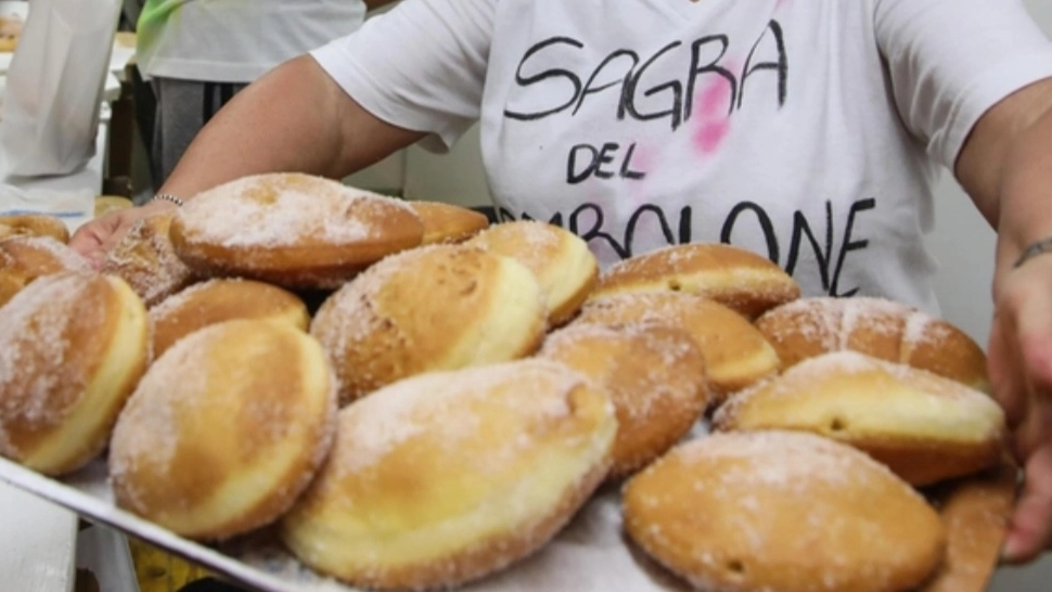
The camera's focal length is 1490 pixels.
size winner the doughnut at (452, 476) or the sugar-coated doughnut at (879, 414) = the doughnut
the doughnut at (452, 476) depth (from camera) = 51.9 centimeters
